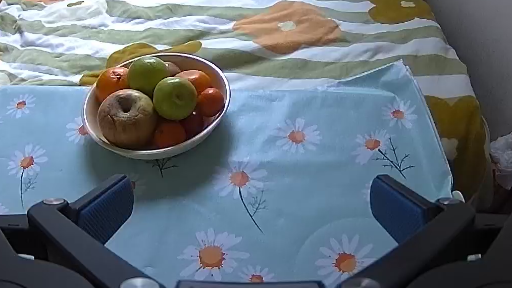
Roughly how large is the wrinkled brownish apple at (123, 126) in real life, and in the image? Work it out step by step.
Physical span ~ 7.0 cm
Opposite edges: (116, 146), (137, 91)
Apparent span = sqrt((137 - 116)**2 + (146 - 91)**2) = 59 px
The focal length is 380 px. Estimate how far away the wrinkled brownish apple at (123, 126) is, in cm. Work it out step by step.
Distance = focal length * physical span / apparent span = 380 * 7.0 / 59 = 45.1 cm
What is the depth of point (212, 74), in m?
0.528
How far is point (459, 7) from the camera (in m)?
1.114
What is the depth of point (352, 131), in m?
0.480
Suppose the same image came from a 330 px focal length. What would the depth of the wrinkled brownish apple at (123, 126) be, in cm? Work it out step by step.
Distance = focal length * physical span / apparent span = 330 * 7.0 / 59 = 39.2 cm
